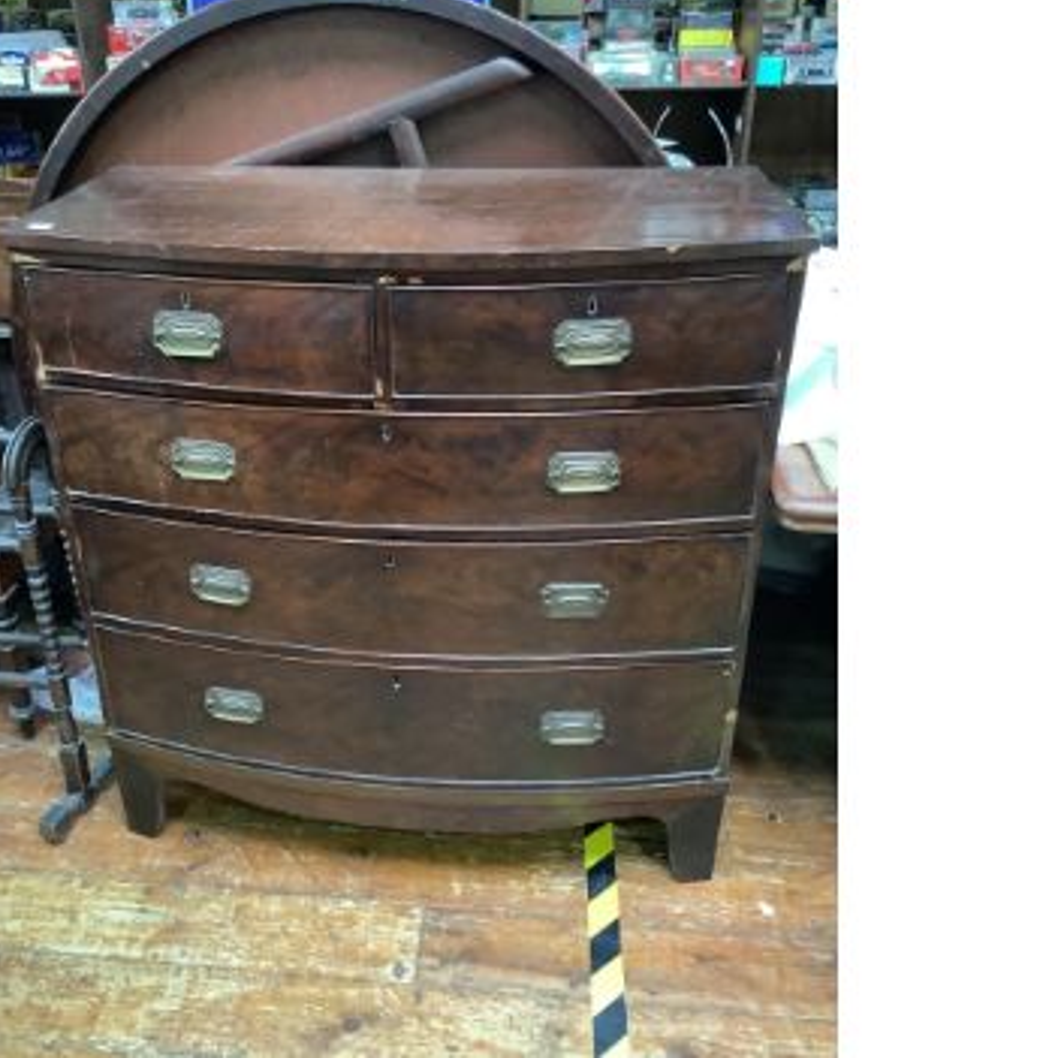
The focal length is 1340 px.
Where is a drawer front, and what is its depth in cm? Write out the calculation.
Position in the image: (414, 462)
Edges: (64, 456), (752, 474)
Span in pixels = sqrt((752 - 64)^2 + (474 - 456)^2) = 688 px
Actual span: about 93.1 cm
Depth = focal length * actual span / span in pixels = 1340 * 93.1 / 688 = 181.3 cm
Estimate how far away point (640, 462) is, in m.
1.78
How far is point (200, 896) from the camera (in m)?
2.17
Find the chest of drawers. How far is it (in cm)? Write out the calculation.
Position in the image: (417, 480)
Edges: (31, 384), (755, 565)
Span in pixels = sqrt((755 - 31)^2 + (565 - 384)^2) = 746 px
Actual span: about 103.0 cm
Depth = focal length * actual span / span in pixels = 1340 * 103.0 / 746 = 185.0 cm
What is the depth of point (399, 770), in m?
2.04
